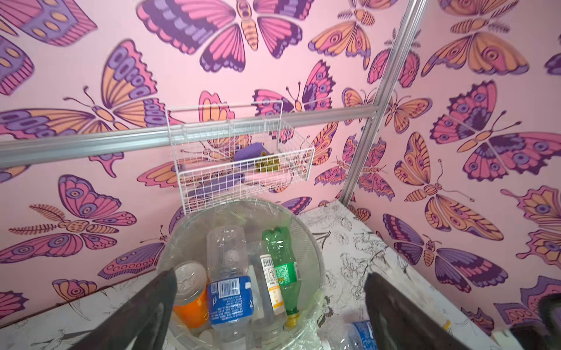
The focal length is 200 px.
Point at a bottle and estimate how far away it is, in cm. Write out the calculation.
Pixel: (228, 290)
Edges: (207, 289), (250, 286)
Apparent size = √((250 - 207)² + (289 - 286)²) = 43 px
True size ≈ 6.2 cm
Distance = focal length × true size / apparent size = 200 × 6.2 / 43 = 28.8 cm
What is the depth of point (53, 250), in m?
0.439
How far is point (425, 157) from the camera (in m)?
0.608
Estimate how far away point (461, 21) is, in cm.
47.9
